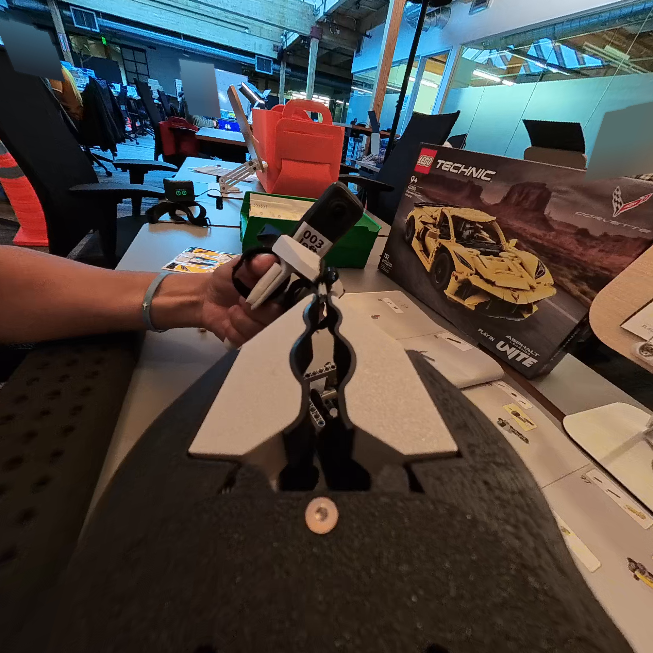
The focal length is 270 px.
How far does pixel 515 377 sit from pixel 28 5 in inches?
336.49

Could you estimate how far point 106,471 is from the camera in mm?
225

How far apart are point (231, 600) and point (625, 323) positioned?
40.6 centimetres

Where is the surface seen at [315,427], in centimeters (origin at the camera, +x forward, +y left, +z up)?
(25.1, 1.0, -9.2)

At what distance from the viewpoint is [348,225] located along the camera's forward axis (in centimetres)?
28.9

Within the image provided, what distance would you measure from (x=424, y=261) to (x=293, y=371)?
0.519m

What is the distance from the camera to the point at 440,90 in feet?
15.985

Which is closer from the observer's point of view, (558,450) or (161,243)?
(558,450)

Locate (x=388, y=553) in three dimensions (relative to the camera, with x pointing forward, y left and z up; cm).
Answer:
(4.5, -1.0, -3.7)

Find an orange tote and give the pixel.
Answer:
[300,152]

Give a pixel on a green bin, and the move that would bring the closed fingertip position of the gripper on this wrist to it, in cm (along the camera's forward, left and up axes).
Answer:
(353, 244), offset (45.3, -6.1, 16.7)

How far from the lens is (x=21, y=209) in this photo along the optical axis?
1.700m

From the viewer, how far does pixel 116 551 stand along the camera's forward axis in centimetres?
4.9

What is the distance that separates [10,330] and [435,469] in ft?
1.322

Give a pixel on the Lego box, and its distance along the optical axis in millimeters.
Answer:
(495, 247), 425 millimeters

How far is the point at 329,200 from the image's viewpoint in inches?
10.86

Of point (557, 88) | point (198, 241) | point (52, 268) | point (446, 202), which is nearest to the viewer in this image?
point (52, 268)

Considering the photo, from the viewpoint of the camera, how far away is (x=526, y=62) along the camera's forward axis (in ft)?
12.489

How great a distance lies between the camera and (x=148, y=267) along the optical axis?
0.501m

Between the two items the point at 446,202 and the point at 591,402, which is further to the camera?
the point at 446,202
